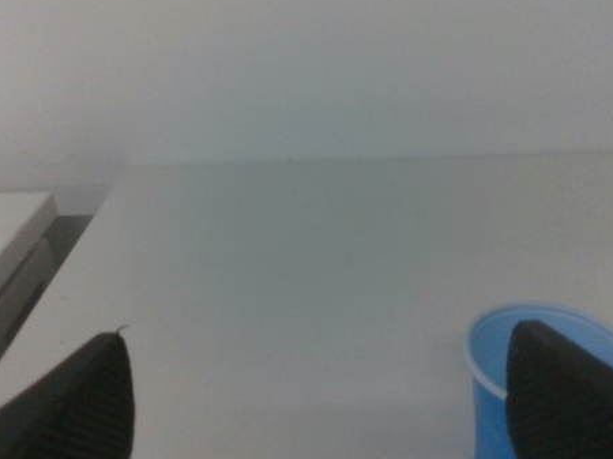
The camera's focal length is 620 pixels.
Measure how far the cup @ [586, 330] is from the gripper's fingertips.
That's about 8.4 in.
